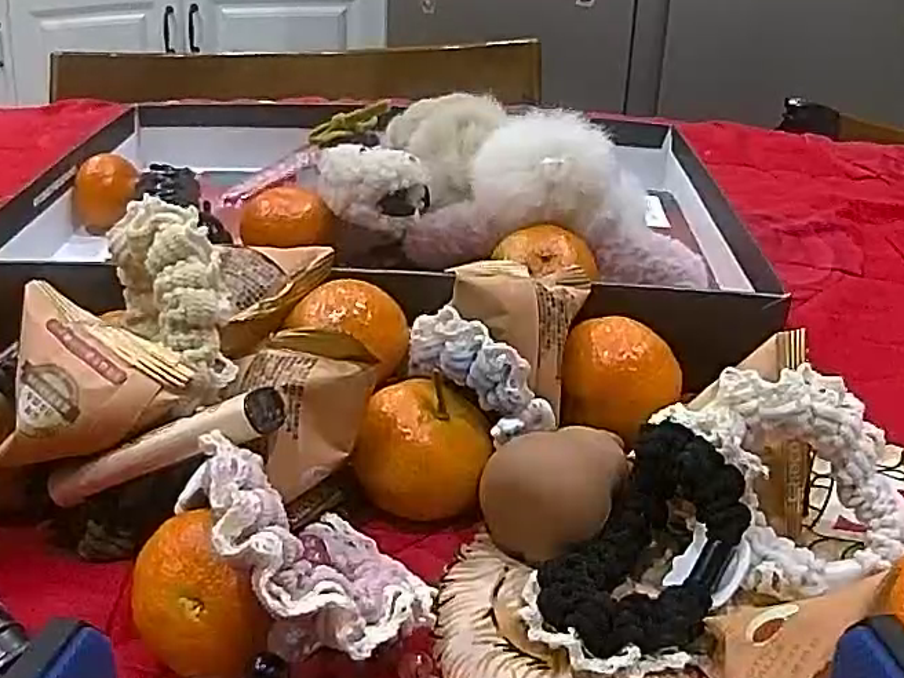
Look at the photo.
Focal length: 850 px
how wide would u say the brown egg @ (547, 488) is
Reply in plain English. Answer: The true width of the brown egg @ (547, 488) is 1.6 inches.
